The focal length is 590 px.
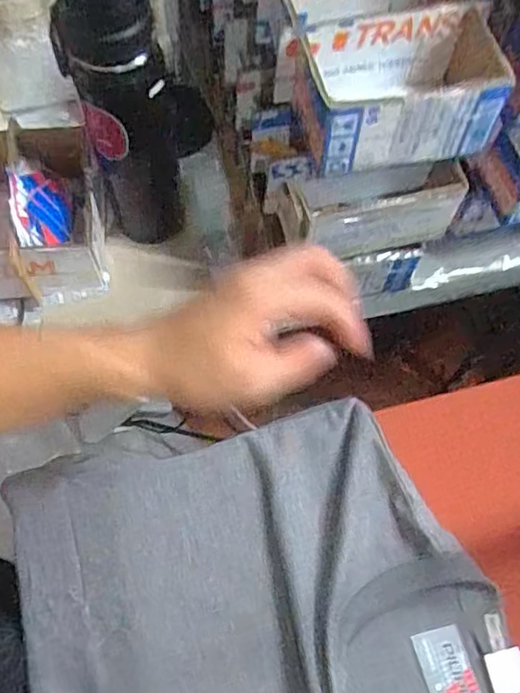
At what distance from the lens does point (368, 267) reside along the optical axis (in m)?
0.595

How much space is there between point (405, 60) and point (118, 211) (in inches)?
13.63

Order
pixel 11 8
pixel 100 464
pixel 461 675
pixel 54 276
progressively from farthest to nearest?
pixel 11 8 → pixel 54 276 → pixel 100 464 → pixel 461 675

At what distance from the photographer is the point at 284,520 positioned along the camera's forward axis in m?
0.406

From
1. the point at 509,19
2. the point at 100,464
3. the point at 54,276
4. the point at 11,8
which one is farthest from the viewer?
the point at 11,8

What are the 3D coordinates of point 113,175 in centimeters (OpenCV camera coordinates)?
(-15.7, -18.2, 64.4)

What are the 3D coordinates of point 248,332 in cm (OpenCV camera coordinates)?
(-0.6, -0.8, 32.2)

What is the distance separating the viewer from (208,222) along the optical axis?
0.705 metres

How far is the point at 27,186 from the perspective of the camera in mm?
616

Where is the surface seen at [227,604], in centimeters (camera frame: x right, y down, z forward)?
(-2.2, 17.3, 38.8)

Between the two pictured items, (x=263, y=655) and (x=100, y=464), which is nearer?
(x=263, y=655)

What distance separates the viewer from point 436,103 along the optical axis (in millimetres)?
463

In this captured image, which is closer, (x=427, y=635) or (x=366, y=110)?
(x=427, y=635)

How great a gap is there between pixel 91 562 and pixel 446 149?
0.431 metres

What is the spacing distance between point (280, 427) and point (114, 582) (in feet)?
0.522

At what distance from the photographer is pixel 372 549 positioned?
1.311 feet

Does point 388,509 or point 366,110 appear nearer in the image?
point 388,509

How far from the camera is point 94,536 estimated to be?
410 millimetres

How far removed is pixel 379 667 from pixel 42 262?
1.536 ft

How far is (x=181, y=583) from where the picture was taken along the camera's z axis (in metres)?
0.394

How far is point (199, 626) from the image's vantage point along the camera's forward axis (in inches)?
15.06

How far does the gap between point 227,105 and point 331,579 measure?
50.7 cm

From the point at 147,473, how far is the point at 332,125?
29.5 centimetres
